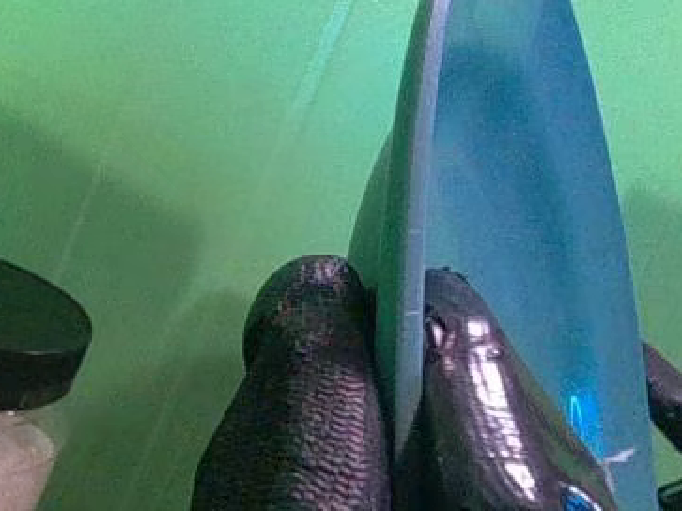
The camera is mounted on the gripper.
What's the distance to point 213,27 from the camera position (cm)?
~37.7 centimetres
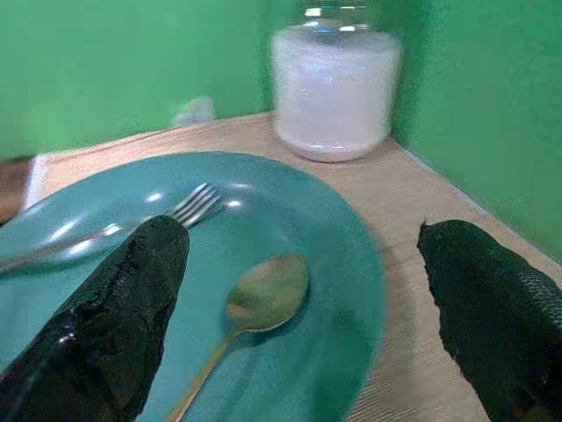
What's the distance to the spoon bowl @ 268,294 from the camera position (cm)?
~18.4 centimetres
